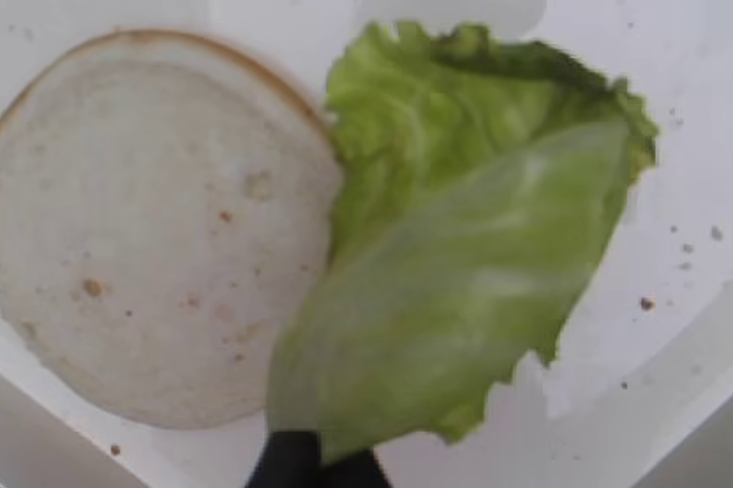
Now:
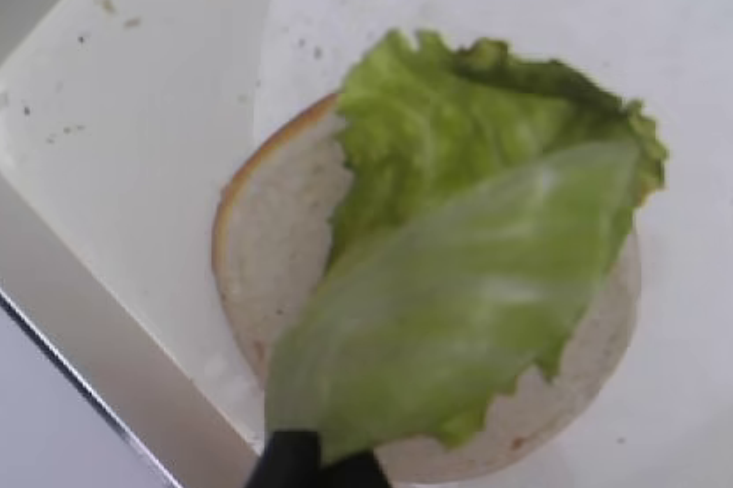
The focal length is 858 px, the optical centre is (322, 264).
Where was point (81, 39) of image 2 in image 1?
out of view
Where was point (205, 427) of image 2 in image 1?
[13, 409]
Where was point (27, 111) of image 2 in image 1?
out of view
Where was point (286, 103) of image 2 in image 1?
[13, 87]
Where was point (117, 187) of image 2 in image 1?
out of view
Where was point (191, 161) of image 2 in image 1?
out of view
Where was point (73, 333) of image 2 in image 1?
out of view
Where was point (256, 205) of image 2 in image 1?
out of view
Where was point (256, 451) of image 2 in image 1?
[72, 424]
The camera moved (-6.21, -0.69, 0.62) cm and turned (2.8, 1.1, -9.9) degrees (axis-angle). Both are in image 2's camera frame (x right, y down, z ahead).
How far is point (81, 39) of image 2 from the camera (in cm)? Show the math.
In image 1: out of view, so can't triangulate
Depth: about 20.9 cm
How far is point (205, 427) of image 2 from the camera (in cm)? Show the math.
In image 1: (13, 409)
Lens distortion: small
Corrected for the turn = (13, 409) rotated by (-2.8, -1.1, 9.9) degrees = (-33, 396)
Parallax in x = -33 - 205 = -238 px
Pixels from centre = -33 - 322 = -355 px
Depth = (focal length * move right - pixels from centre * move ahead) / parallax = (858 * (-6.21) - (-355) * 0.62) / (-238) = (-5328.18 - (-220.1)) / (-238) = -5108.08 / (-238) = 21.5 cm
